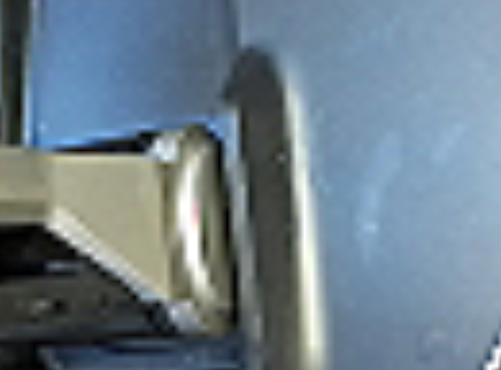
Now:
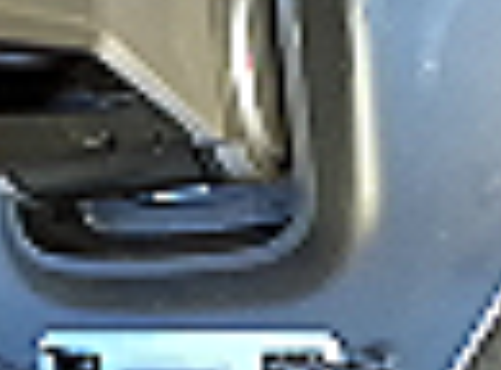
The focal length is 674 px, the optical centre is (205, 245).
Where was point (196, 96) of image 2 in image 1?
[143, 259]
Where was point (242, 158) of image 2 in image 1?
[189, 312]
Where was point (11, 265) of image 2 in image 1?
out of view
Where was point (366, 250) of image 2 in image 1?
out of view
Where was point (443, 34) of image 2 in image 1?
[379, 200]
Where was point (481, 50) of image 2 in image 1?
[415, 215]
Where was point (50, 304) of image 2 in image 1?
out of view
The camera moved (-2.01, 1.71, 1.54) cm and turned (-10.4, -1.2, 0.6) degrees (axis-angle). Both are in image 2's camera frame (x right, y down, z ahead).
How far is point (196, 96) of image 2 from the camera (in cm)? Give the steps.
Same point in image 1: (143, 259)
Lens distortion: small
Corrected for the turn = (143, 259) rotated by (10.4, 1.2, -0.6) degrees = (156, 136)
Disparity in x = 156 − 196 = -40 px
Pixels from centre = 156 − 205 = -49 px
Depth = (focal length × move right − pixels from centre × move ahead) ÷ disparity = (674 × (-2.01) − (-49) × 1.54) ÷ (-40) = (-1354.74 − (-75.46)) ÷ (-40) = -1279.28 ÷ (-40) = 32.0 cm
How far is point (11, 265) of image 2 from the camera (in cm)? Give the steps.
Same point in image 1: out of view, so can't triangulate
Depth ≈ 50.3 cm
